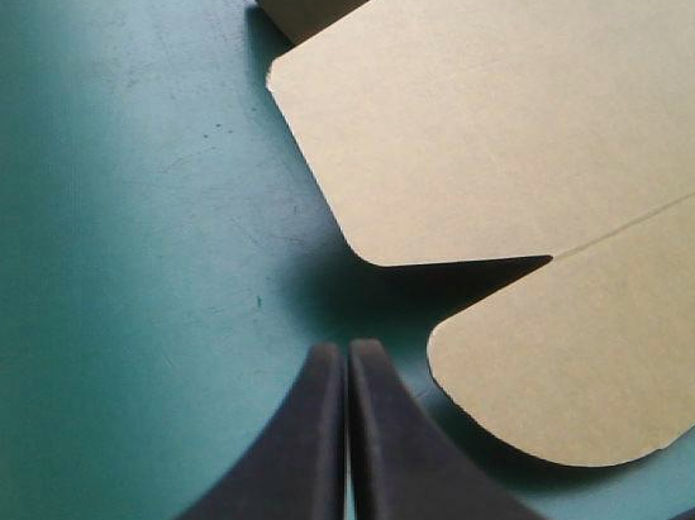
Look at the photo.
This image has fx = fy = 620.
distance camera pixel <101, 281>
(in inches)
Approx. 13.6 inches

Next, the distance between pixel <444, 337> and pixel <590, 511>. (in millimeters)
Approx. 101 millimeters

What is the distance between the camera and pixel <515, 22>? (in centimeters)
Approx. 35.1 centimeters

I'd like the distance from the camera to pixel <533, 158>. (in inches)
Approx. 12.6 inches

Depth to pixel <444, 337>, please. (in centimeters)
Approx. 28.4 centimeters

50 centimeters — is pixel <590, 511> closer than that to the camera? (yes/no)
Yes

